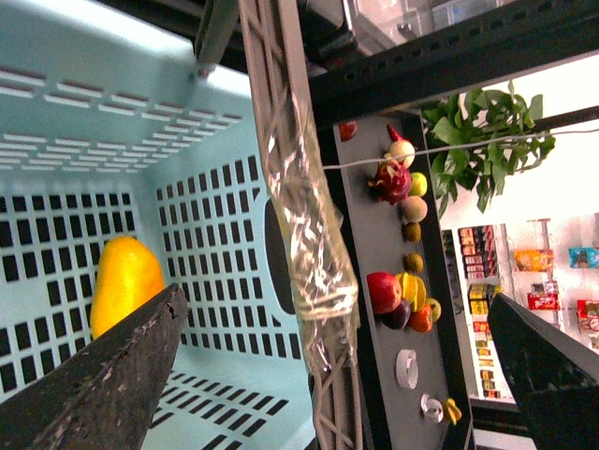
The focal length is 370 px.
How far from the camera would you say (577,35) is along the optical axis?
1.433 ft

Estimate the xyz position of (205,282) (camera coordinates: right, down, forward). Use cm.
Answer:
(-9.6, 5.4, 38.7)

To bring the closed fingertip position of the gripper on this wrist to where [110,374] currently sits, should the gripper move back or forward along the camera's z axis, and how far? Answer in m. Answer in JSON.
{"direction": "back", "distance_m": 0.035}

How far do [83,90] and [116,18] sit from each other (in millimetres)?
54

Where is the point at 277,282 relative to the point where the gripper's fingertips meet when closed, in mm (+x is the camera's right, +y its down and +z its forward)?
(-30, 31, 253)

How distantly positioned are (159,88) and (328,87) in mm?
427

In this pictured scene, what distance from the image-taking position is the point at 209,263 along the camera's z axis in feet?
1.253

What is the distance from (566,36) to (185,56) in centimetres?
46.8

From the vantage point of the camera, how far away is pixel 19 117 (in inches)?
8.54

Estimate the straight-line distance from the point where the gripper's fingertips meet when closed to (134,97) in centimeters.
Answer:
19.8

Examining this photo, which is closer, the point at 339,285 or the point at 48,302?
the point at 339,285

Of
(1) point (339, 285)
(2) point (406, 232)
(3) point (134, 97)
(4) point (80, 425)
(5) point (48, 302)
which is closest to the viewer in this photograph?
(4) point (80, 425)

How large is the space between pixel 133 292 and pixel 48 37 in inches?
8.95

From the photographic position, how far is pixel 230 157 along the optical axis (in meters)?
0.351

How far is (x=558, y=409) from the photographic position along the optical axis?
7.6 cm

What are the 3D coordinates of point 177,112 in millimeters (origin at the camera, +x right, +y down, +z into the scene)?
(-86, -84, 266)

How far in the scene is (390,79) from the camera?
1.819 ft

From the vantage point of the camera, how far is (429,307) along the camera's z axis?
111.1 centimetres

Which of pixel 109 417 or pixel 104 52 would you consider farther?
pixel 104 52

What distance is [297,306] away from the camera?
93mm

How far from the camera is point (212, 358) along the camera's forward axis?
39.2 centimetres

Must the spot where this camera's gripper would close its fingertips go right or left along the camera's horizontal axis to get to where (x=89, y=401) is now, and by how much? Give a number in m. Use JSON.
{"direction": "left", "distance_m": 0.045}

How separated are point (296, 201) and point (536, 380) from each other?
0.223 feet

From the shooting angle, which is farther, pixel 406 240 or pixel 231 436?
pixel 406 240

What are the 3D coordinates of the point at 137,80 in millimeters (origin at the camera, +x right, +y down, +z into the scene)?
(-91, -85, 211)

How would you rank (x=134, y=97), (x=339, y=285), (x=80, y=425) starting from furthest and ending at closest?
(x=134, y=97) > (x=339, y=285) > (x=80, y=425)
